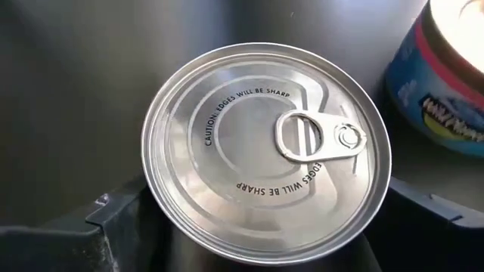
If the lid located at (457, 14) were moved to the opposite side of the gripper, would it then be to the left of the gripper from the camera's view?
yes
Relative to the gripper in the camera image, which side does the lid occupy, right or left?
right
